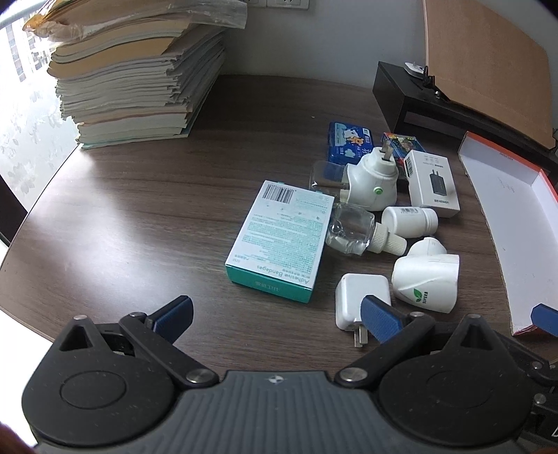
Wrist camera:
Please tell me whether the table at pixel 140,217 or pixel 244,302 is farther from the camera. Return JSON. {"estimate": "table at pixel 140,217"}
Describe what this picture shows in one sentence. A black two-fingered gripper reaches over a dark wooden table holding a teal box, several white and grey plastic parts, a stack of papers and a white tray.
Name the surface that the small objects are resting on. A dark brown wooden tabletop.
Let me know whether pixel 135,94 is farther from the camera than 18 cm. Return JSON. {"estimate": true}
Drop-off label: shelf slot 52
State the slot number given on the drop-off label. The slot number is 52.
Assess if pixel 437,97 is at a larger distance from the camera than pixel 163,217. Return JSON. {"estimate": true}
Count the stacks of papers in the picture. There is one stack of papers.
